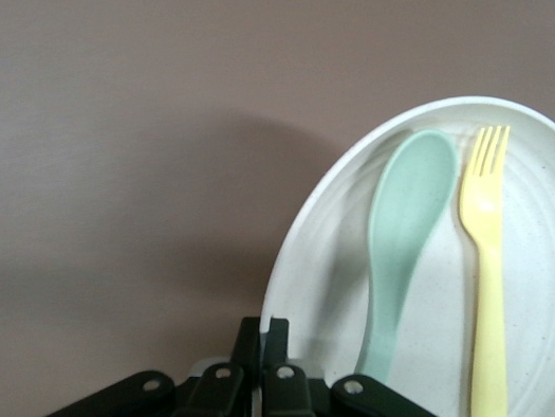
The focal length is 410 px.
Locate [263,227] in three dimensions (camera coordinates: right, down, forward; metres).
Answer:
(-0.009, 0.012, 0.272)

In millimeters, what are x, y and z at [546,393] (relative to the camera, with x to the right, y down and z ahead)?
(136, 94, 203)

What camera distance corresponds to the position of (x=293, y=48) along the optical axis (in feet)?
0.915

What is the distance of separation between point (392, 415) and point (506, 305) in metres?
0.128

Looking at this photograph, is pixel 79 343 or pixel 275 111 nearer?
pixel 79 343

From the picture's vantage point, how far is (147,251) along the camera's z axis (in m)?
0.253

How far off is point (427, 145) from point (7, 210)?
0.226 metres

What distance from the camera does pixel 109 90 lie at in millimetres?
248

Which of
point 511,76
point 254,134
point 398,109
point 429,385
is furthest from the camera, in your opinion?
point 511,76

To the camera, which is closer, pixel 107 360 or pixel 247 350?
pixel 247 350

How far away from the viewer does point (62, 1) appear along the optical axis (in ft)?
0.794

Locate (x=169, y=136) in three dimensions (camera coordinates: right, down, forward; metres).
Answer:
(-0.067, -0.045, 0.257)

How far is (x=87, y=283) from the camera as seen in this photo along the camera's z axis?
0.801 ft

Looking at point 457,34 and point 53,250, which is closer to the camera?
point 53,250

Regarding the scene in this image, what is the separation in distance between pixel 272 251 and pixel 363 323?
0.109 m

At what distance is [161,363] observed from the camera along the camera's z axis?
0.835ft

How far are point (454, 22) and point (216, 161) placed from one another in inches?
8.56

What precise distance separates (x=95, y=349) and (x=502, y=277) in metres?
0.227

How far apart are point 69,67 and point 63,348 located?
0.540 ft

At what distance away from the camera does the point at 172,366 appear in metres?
0.257

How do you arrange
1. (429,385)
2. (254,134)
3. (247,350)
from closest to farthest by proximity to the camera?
1. (247,350)
2. (429,385)
3. (254,134)

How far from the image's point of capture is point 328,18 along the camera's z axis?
0.286 m

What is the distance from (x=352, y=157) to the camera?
0.498 ft
